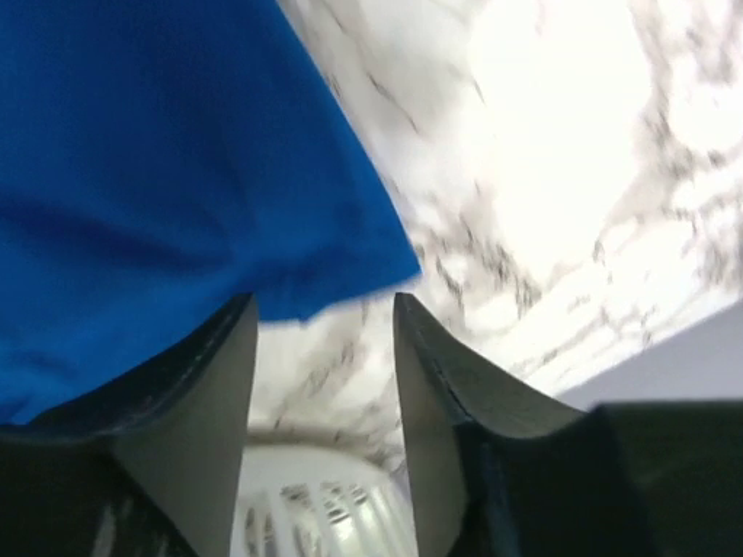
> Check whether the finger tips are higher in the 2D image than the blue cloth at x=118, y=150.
No.
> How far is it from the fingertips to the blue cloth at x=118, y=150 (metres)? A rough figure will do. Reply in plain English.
Straight-line range from the fingertips to the blue cloth: 0.06 m.
